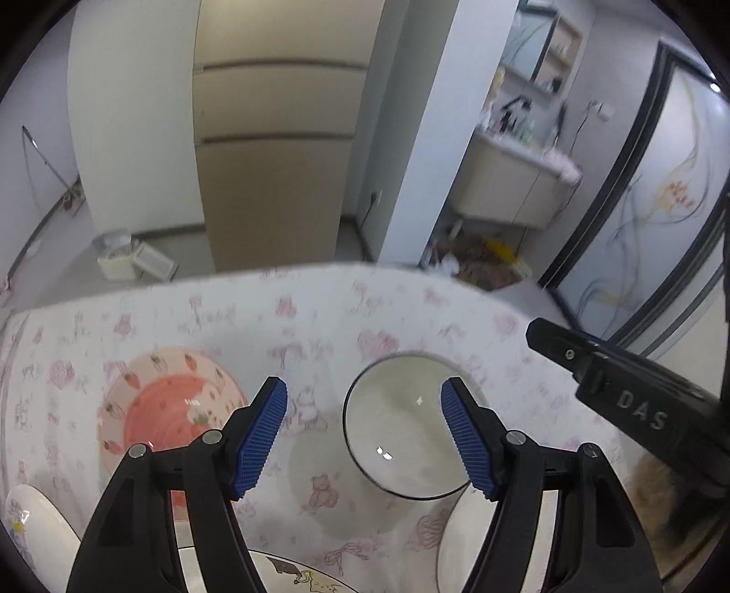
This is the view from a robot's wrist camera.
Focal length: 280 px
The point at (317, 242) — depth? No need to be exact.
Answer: ~1107 mm
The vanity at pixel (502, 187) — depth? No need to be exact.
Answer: ~1139 mm
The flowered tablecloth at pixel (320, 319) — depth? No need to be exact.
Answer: ~309 mm
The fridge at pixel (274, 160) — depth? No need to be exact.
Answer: ~775 mm
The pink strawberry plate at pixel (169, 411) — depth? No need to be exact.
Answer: ~188 mm
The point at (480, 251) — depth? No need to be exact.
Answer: ~1832 mm
